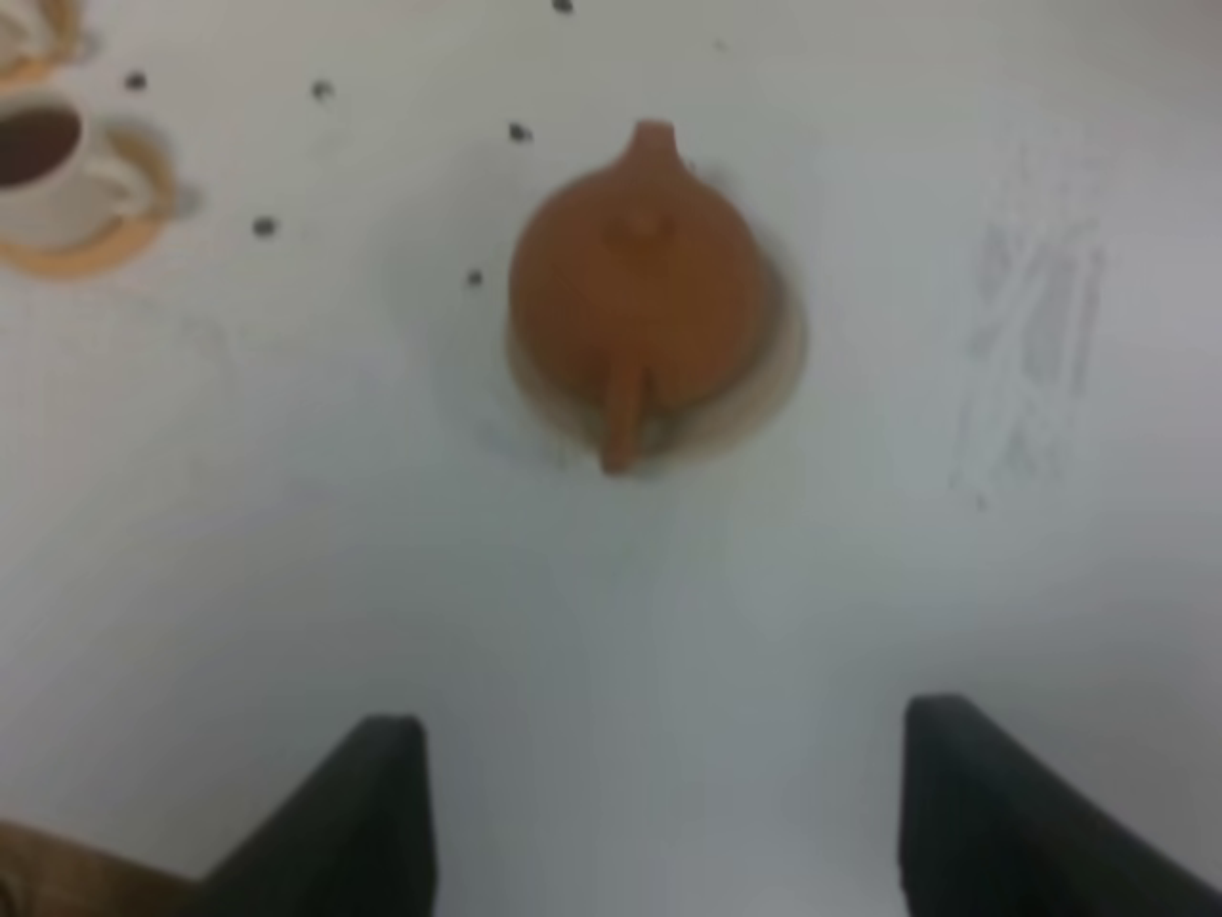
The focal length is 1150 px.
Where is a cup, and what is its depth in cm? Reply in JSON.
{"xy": [48, 165], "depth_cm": 42.0}
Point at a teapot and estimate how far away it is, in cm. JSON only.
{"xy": [640, 287], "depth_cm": 36.2}
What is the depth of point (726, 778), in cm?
36.1
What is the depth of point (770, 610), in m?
0.384
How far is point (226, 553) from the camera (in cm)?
39.9
